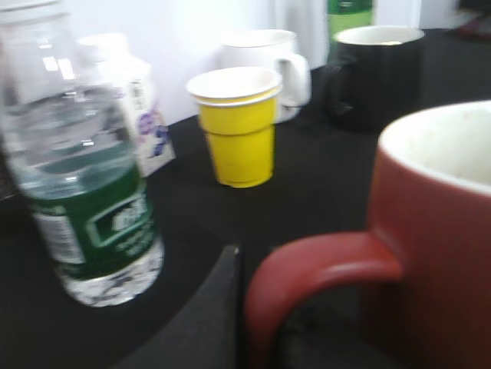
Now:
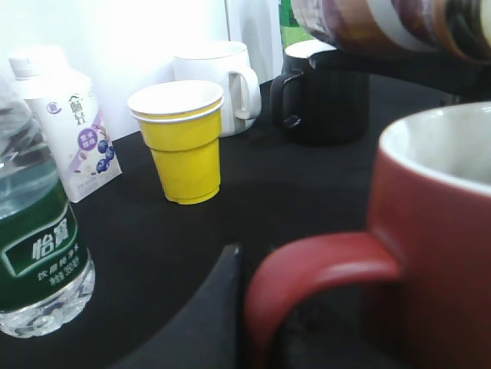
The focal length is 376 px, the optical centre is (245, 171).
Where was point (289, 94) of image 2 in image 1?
[340, 82]
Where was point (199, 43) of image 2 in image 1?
[245, 31]
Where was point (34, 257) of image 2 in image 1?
[116, 228]
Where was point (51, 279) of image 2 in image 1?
[129, 251]
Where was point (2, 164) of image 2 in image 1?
[92, 142]
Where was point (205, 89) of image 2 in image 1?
[259, 75]
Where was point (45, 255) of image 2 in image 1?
[126, 227]
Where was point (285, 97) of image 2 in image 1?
[336, 84]
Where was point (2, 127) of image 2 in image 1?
[89, 106]
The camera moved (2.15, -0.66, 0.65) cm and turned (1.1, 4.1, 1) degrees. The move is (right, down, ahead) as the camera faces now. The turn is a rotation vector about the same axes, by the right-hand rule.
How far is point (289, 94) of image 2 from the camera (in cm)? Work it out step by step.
Same point in image 1: (340, 82)
Lens distortion: small
With the camera's turn undone = (340, 82) rotated by (-1.1, -4.1, -1) degrees = (310, 89)
Parallax in x = 310 - 289 = 21 px
Pixels from centre = 310 - 245 = 65 px
Depth = (focal length * move right - pixels from centre * move ahead) / parallax = (376 * 2.15 - 65 * 0.65) / 21 = (808.4 - 42.25) / 21 = 766.15 / 21 = 36.5 cm
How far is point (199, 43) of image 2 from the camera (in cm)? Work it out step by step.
Same point in image 1: (245, 31)
Lens distortion: small
With the camera's turn undone = (245, 31) rotated by (-1.1, -4.1, -1) degrees = (216, 39)
Parallax in x = 216 - 199 = 17 px
Pixels from centre = 216 - 245 = -29 px
Depth = (focal length * move right - pixels from centre * move ahead) / parallax = (376 * 2.15 - (-29) * 0.65) / 17 = (808.4 - (-18.85)) / 17 = 827.25 / 17 = 48.7 cm
